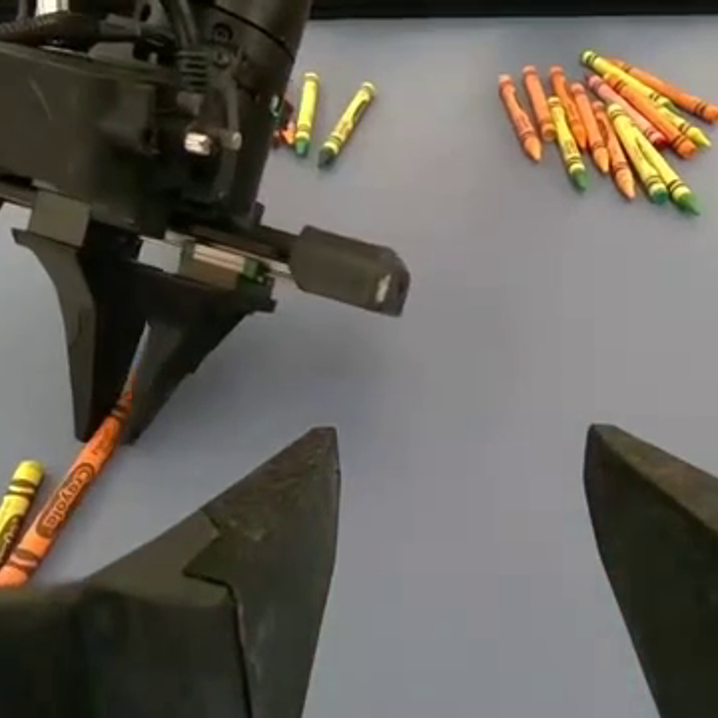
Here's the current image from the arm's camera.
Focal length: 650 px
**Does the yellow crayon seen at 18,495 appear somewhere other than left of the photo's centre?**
No.

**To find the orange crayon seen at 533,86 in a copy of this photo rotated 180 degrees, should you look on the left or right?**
Left.

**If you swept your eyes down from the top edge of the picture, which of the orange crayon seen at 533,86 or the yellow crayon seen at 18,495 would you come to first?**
The orange crayon.

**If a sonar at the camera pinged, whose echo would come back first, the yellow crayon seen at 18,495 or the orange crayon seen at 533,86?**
The yellow crayon.

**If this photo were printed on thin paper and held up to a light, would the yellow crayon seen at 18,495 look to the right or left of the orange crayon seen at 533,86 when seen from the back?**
Right.

